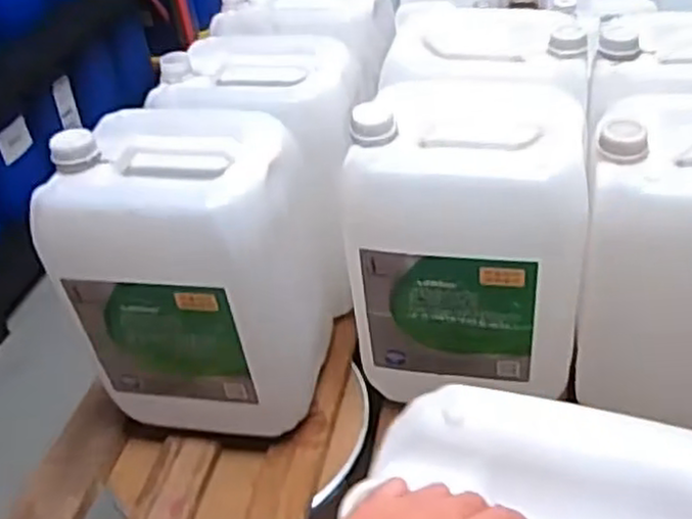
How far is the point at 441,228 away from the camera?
81.2cm

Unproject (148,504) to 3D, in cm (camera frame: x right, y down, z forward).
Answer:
(-25.1, 31.3, 97.2)

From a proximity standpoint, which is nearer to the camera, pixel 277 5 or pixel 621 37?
pixel 621 37

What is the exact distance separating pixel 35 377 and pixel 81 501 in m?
1.542

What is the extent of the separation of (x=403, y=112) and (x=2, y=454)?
77.56 inches

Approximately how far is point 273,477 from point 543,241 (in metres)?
0.465

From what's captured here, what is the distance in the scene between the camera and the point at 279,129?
0.893m

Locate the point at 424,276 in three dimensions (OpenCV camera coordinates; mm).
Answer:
(91, 19, 841)

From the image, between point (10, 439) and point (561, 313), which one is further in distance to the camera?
point (10, 439)

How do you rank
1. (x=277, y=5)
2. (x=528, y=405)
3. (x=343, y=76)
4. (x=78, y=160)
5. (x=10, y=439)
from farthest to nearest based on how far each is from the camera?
1. (x=10, y=439)
2. (x=277, y=5)
3. (x=343, y=76)
4. (x=78, y=160)
5. (x=528, y=405)

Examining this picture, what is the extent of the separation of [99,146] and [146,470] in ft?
1.441

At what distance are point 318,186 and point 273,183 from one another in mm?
154

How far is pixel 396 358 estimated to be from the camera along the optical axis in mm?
946

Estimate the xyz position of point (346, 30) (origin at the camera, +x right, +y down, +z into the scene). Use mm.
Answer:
(1, -344, 1101)

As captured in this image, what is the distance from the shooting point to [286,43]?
3.580ft

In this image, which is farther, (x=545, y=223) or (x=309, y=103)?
(x=309, y=103)

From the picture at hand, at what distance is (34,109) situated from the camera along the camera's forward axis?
2568mm

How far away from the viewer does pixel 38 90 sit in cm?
257.9

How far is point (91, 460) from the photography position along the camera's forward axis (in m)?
1.062

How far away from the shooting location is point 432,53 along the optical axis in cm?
103.5

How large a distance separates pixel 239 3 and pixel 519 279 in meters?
0.707

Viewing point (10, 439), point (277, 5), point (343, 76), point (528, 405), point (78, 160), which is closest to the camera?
point (528, 405)

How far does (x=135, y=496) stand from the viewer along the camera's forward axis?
38.92 inches
